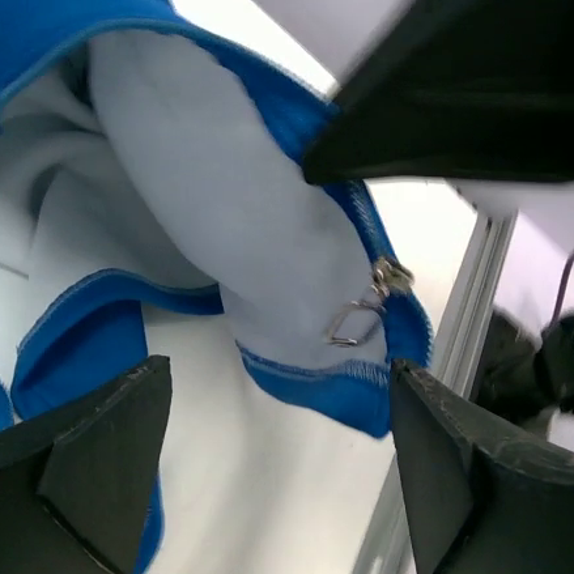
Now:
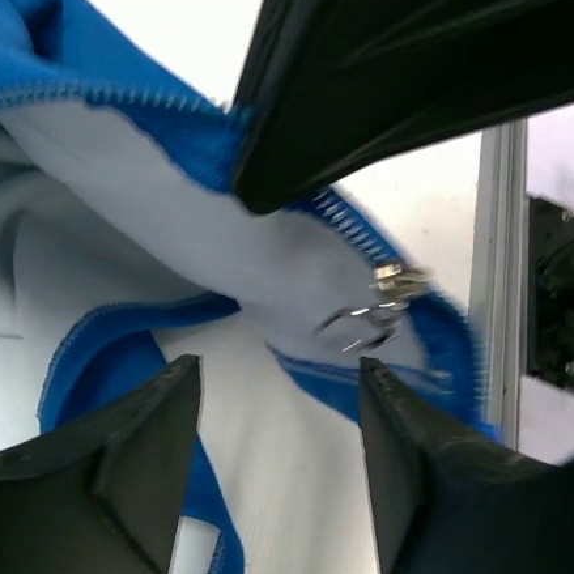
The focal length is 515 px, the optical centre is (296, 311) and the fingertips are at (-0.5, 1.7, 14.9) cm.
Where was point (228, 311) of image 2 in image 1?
[209, 312]
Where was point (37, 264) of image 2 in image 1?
[62, 216]
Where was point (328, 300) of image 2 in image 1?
[323, 292]
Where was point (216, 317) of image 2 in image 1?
[197, 312]
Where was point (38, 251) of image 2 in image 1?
[66, 205]
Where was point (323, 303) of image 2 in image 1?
[316, 297]
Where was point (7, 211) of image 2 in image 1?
[51, 161]
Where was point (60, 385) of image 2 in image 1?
[53, 327]
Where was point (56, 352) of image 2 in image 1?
[62, 295]
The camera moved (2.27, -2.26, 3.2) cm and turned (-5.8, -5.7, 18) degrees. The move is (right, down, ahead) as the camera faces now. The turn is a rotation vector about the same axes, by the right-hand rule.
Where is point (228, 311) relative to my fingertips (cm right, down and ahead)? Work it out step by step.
Match in image 1: (209, 312)
Lens distortion: small
Without the rotation = (209, 312) rotated by (5.8, 5.7, -18) degrees = (256, 280)
Shift in y = 280 − 311 = -31 px
Pixels from centre = 280 − 311 = -31 px
Depth = (focal length × move down − pixels from centre × move ahead) ÷ shift = (515 × (-2.26) − (-31) × 3.2) ÷ (-31) = (-1163.9 − (-99.2)) ÷ (-31) = -1064.7 ÷ (-31) = 34.3 cm
Right of the camera = (x − centre x) × depth ÷ focal length = (228 − 296) × 34.3 ÷ 515 = -4.5 cm
Down from the camera = (y − centre y) × depth ÷ focal length = (311 − 311) × 34.3 ÷ 515 = 0.0 cm
From the fingertips = (right, down, depth) − fingertips = (-4.5, 0.0, 34.3) − (-0.5, 1.7, 14.9) = (-4.0, -1.7, 19.4) cm
Between the fingers? no
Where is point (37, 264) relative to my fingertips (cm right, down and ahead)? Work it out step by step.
Match in image 1: (62, 216)
Lens distortion: small
Without the rotation = (62, 216) rotated by (5.8, 5.7, -18) degrees = (92, 235)
Shift in x = 92 − 37 = 55 px
Pixels from centre = 92 − 296 = -204 px
Depth = (focal length × move right − pixels from centre × move ahead) ÷ shift = (515 × 2.27 − (-204) × 3.2) ÷ 55 = (1169.05 − (-652.8)) ÷ 55 = 1821.85 ÷ 55 = 33.1 cm
Right of the camera ≈ -16.8 cm
Down from the camera ≈ -3.0 cm
From the fingertips = (right, down, depth) − fingertips = (-16.8, -3.0, 33.1) − (-0.5, 1.7, 14.9) = (-16.3, -4.7, 18.2) cm
Between the fingers? no
